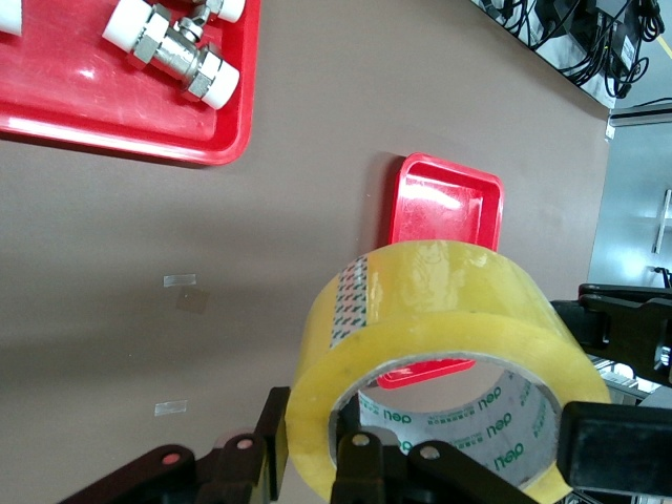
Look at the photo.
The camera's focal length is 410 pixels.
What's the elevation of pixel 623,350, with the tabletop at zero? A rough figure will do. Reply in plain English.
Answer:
It's 0.34 m up.
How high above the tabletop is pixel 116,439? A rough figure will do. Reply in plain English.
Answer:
Its height is 0.00 m.
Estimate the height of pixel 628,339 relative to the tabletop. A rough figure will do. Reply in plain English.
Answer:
Its height is 0.34 m.
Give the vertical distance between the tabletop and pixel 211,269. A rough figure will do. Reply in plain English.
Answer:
It's 0.00 m up.
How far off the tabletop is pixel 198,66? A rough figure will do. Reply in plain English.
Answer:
Its height is 0.04 m.
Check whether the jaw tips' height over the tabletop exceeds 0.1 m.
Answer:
Yep
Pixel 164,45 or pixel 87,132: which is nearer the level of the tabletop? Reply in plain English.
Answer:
It's pixel 87,132.
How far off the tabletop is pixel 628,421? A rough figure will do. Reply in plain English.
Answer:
It's 0.37 m up.
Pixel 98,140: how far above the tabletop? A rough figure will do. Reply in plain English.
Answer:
Its height is 0.02 m.
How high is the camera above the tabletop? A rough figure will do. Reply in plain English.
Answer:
It's 0.40 m up.
